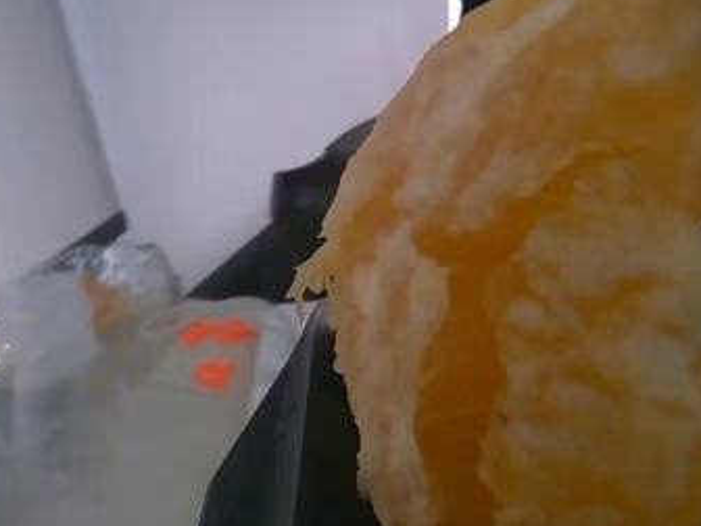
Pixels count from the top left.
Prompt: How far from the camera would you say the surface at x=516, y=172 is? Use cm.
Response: ~6.0 centimetres

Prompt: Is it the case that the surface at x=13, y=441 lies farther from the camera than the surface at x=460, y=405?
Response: yep

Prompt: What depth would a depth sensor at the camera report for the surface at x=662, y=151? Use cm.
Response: ~6.0 centimetres

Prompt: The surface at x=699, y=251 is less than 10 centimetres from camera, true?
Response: yep

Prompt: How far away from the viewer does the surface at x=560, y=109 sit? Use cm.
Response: ~6.1 centimetres

